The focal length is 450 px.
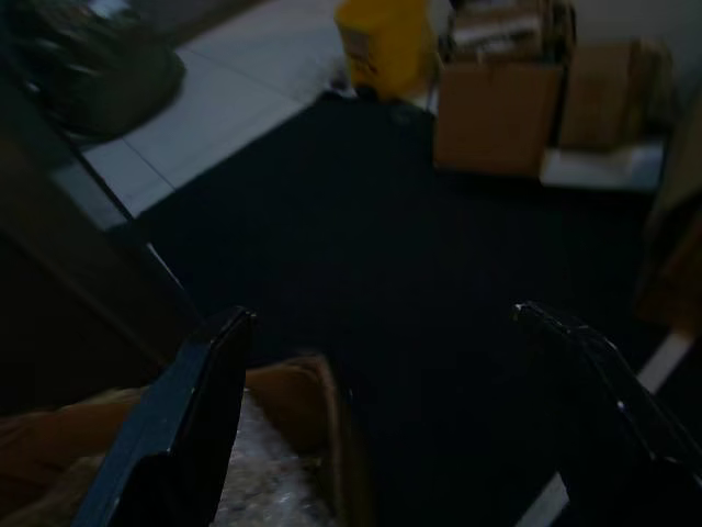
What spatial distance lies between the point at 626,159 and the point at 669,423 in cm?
109.4

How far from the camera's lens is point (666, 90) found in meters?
1.063

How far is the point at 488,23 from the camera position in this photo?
1.029 m

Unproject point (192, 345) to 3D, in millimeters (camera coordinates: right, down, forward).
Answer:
(-31, 16, 86)

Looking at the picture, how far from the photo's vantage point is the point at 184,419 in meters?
0.070

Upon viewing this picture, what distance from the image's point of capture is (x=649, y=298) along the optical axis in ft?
2.739

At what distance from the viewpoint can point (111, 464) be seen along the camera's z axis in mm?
65

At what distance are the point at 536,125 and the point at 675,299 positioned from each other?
18.73 inches

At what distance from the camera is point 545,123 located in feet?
3.394

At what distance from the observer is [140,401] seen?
74 mm

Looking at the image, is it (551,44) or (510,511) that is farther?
(551,44)

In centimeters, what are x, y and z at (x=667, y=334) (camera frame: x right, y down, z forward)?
(60.5, 14.4, 87.1)

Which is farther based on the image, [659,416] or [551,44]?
[551,44]

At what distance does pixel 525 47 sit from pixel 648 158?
35.9cm

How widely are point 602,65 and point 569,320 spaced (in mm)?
1050

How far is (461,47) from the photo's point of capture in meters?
1.062

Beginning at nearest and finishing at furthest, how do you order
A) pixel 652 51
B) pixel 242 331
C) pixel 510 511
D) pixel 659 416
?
pixel 659 416 → pixel 242 331 → pixel 510 511 → pixel 652 51

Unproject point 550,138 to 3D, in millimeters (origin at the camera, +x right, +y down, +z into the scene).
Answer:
(458, -286, 1062)

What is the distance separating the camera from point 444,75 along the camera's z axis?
1.086 m

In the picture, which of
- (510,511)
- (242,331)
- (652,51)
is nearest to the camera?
(242,331)

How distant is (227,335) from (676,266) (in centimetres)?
83.6

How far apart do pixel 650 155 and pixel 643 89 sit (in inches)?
5.81
